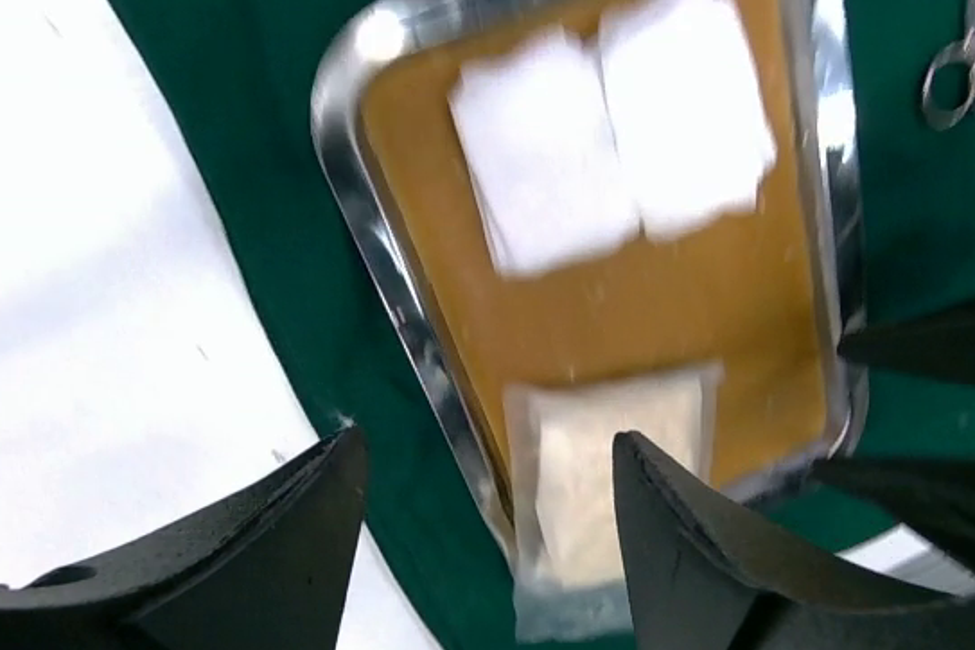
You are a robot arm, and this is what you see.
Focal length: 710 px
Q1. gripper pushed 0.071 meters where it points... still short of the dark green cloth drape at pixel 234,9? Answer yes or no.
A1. Yes

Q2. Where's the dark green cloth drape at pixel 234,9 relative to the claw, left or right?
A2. Left

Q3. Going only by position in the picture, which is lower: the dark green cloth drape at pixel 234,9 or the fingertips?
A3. The fingertips

